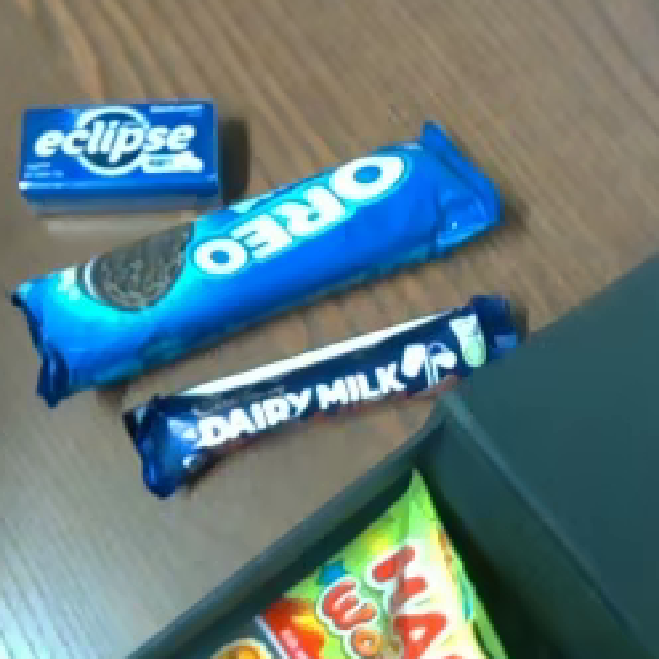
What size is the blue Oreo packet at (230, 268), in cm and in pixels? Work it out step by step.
Actual span ~ 17.6 cm
Opposite edges: (35, 346), (480, 170)
Apparent span = sqrt((480 - 35)**2 + (346 - 170)**2) = 479 px
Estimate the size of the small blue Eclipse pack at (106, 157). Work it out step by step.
Actual span ~ 7.5 cm
Opposite edges: (21, 161), (215, 153)
Apparent span = sqrt((215 - 21)**2 + (161 - 153)**2) = 194 px
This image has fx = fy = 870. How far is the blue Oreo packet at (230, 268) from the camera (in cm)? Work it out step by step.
Depth = focal length * actual span / apparent span = 870 * 17.6 / 479 = 32.0 cm
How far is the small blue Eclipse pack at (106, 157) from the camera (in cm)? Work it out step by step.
Depth = focal length * actual span / apparent span = 870 * 7.5 / 194 = 33.6 cm
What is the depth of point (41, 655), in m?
0.300
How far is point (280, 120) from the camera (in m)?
0.370
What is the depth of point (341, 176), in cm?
32.0
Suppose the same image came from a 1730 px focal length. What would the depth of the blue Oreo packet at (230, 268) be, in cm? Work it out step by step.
Depth = focal length * actual span / apparent span = 1730 * 17.6 / 479 = 63.6 cm
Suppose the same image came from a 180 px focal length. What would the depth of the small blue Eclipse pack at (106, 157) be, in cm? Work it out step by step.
Depth = focal length * actual span / apparent span = 180 * 7.5 / 194 = 7.0 cm
